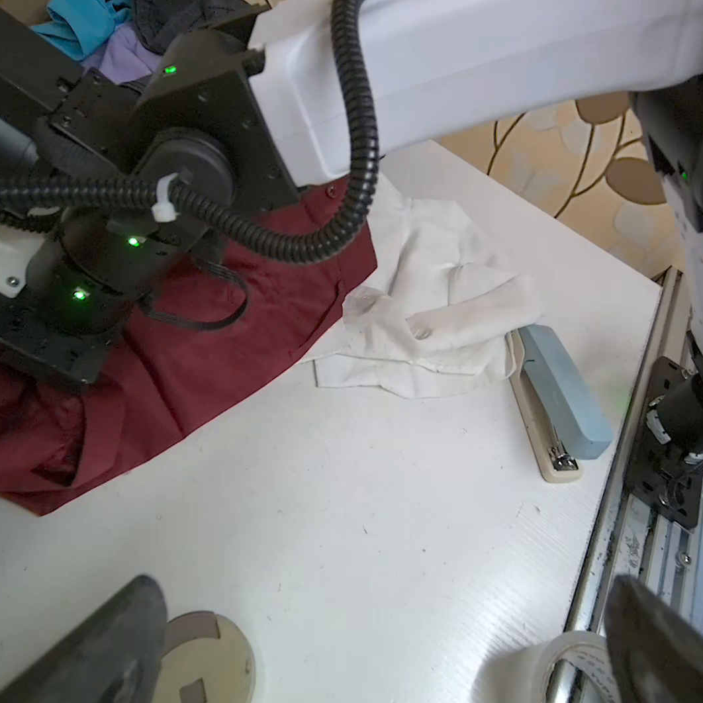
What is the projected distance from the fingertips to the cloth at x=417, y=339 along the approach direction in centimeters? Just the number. 32.4
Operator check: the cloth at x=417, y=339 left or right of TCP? right
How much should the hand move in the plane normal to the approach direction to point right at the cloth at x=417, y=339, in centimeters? right: 3.3, down: 9.9
